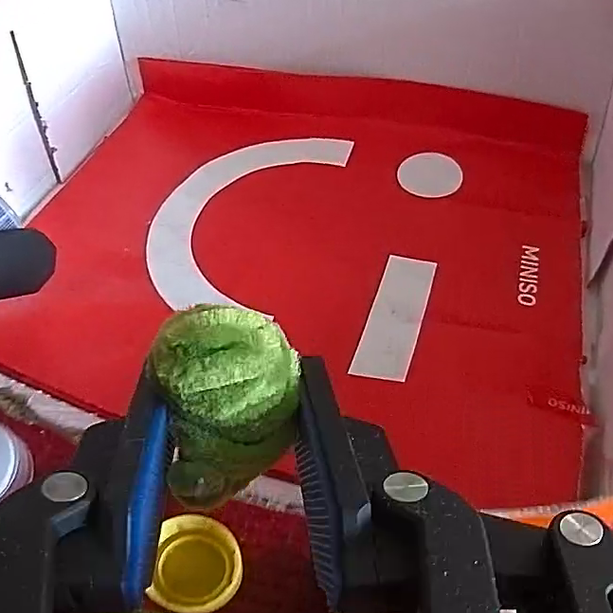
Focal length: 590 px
Suppose a haze effect is added that grows stronger toward the top of the picture; which of the fuzzy green toy or the yellow cap at (x=198, y=564) looks hazier?
(1) the fuzzy green toy
(2) the yellow cap
1
Viewed upside down, would the fuzzy green toy look lower in the photo than the yellow cap at (x=198, y=564)?
(1) no
(2) yes
2
Suppose a depth sensor's output is colored so far things are bright and near things are dark. Which of the yellow cap at (x=198, y=564) or the fuzzy green toy shows up brighter?
(1) the yellow cap
(2) the fuzzy green toy
1
Which vertical rule-of-thirds line is the yellow cap at (x=198, y=564) farther from: right or left?
(1) left
(2) right
2
